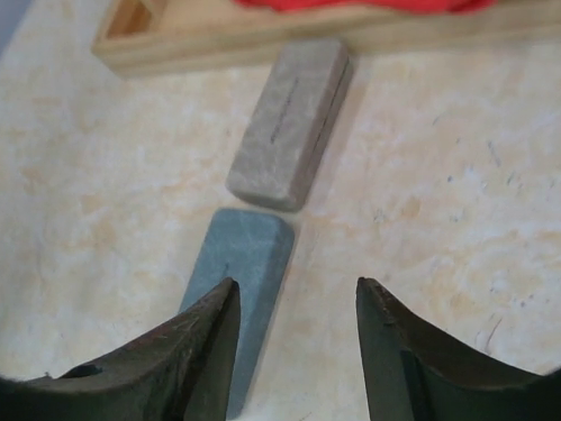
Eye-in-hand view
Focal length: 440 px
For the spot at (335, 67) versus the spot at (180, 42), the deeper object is the spot at (180, 42).
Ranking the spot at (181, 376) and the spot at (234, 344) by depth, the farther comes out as the spot at (234, 344).
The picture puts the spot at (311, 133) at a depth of 14.7 inches.
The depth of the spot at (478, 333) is 11.3 inches.
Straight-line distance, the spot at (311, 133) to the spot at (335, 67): 2.6 inches.
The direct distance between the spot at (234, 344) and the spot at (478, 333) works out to 8.6 inches.
